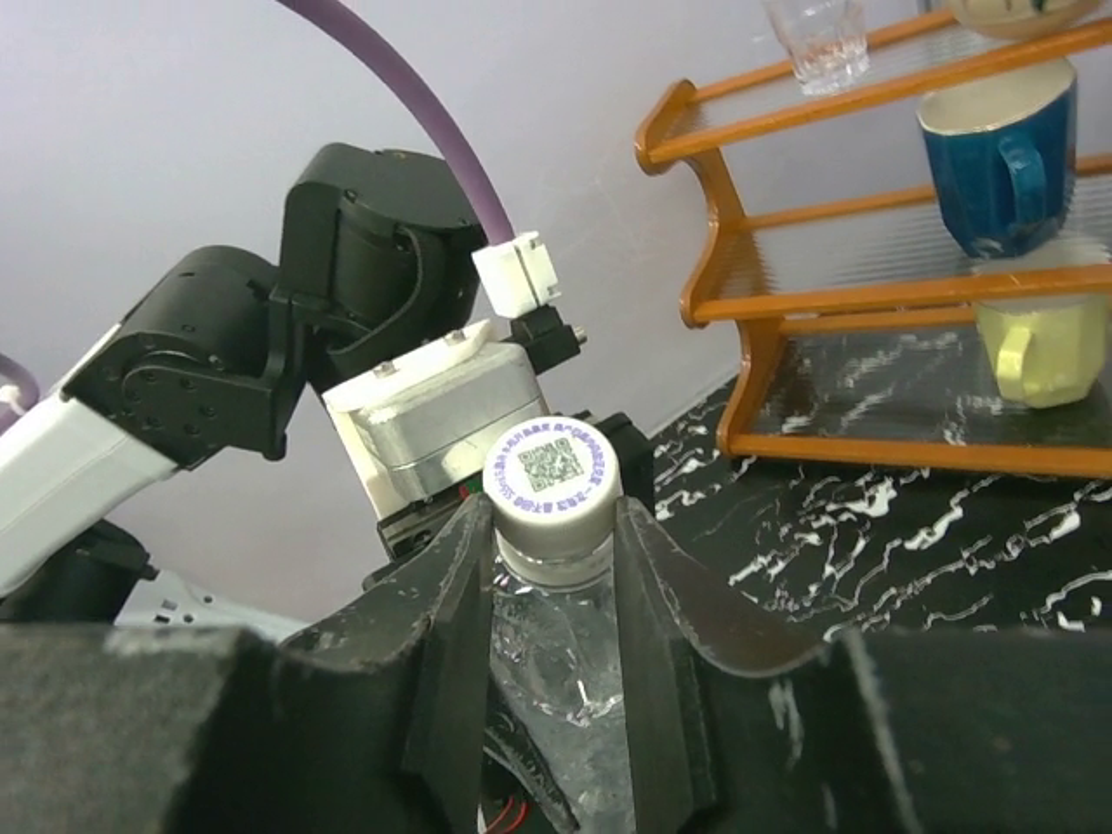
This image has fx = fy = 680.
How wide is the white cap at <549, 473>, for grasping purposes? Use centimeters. About 2.5 cm.
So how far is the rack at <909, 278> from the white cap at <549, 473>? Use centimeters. About 47.8 cm.
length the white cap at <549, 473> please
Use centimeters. About 3.6 cm.
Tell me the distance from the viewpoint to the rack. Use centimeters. About 51.6 cm.
